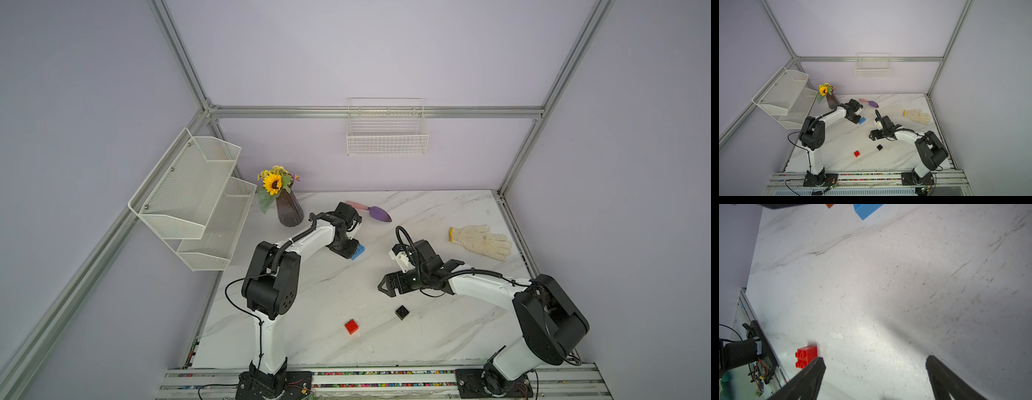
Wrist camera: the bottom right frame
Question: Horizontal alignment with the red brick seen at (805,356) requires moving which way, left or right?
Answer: left

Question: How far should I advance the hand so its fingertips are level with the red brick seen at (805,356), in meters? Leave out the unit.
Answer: 0.069

